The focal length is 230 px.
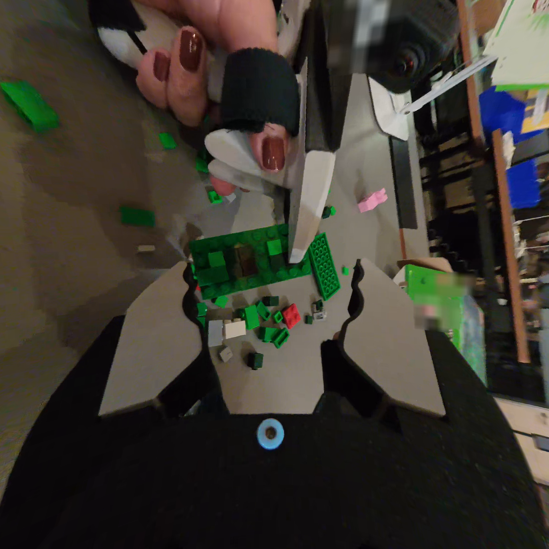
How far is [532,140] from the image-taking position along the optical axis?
1.799 meters

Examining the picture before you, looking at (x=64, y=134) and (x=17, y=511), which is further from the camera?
(x=64, y=134)

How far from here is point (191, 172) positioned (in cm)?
15.2

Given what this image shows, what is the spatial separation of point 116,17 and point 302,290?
0.652 ft

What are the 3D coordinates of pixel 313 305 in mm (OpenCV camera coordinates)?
(38, 30, 227)

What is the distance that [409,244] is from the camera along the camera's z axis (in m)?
0.440

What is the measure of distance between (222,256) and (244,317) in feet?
0.197

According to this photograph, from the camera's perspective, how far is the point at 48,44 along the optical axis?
10.8cm

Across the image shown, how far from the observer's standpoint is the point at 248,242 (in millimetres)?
126

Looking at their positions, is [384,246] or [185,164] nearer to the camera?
[185,164]

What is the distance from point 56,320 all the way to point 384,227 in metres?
0.390

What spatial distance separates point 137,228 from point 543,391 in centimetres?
440.9

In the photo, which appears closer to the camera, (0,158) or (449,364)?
(449,364)

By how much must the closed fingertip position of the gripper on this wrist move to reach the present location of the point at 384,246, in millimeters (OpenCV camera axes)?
(173, -35, 215)

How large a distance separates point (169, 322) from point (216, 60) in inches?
4.81

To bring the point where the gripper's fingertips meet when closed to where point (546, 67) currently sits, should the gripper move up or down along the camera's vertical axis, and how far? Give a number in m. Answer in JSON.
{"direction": "up", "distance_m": 0.221}

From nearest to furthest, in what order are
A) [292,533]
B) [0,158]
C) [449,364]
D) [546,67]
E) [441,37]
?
1. [292,533]
2. [449,364]
3. [0,158]
4. [441,37]
5. [546,67]

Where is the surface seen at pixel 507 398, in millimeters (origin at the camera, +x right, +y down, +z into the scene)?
(2914, 1547, 2882)

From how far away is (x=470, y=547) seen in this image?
0.119 feet

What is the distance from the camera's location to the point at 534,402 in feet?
9.068

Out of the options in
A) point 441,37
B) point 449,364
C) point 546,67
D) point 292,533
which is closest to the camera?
point 292,533

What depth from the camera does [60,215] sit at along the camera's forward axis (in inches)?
4.18

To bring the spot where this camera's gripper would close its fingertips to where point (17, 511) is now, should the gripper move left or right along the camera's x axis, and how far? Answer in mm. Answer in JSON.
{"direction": "left", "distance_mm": 46}

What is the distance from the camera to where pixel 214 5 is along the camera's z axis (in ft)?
0.288

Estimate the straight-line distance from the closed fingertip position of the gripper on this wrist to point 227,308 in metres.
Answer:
0.050

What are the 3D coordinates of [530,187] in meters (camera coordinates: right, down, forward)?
(1.316, -0.446, 1.184)
